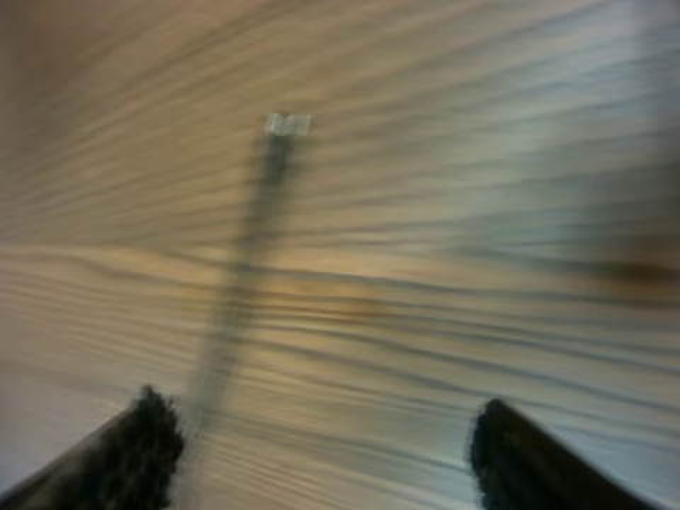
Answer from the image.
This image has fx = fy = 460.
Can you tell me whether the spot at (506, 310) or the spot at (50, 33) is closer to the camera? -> spot at (506, 310)
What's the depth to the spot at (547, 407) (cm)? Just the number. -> 13.7
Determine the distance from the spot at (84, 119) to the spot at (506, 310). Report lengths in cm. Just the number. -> 21.1
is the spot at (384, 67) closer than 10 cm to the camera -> No.
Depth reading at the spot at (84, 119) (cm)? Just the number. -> 22.2
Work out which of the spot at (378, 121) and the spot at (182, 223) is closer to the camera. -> spot at (378, 121)
